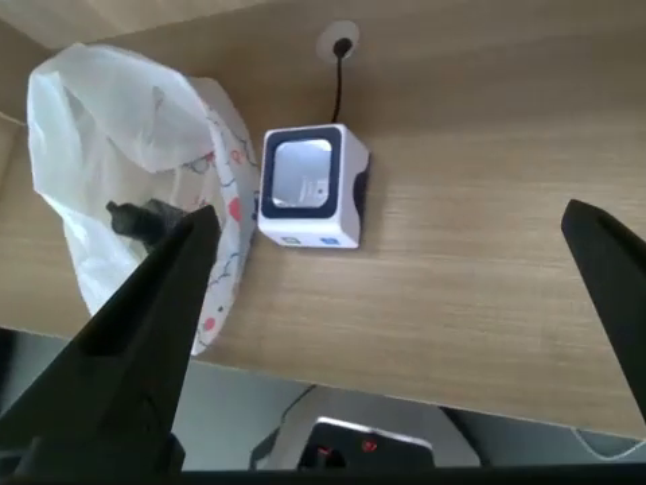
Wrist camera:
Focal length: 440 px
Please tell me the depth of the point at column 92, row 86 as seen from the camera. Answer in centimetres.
51.5 centimetres.
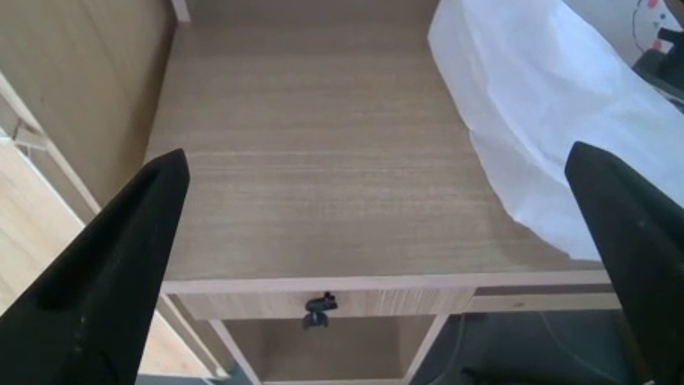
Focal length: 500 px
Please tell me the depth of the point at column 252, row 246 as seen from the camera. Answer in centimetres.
42.3 centimetres.
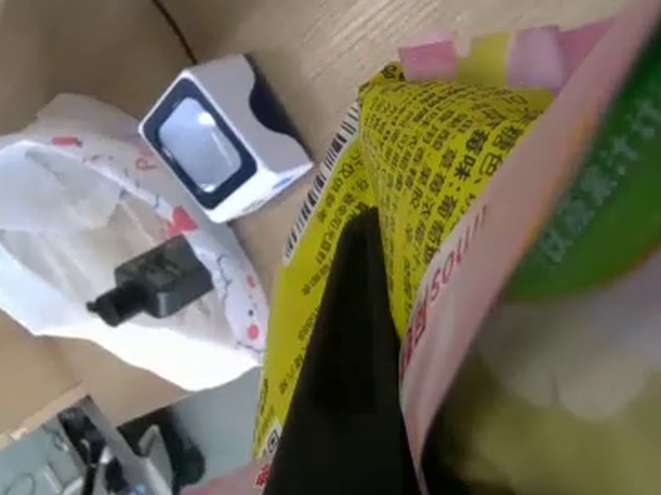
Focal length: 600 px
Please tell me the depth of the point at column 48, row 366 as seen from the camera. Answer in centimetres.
95.5 centimetres.
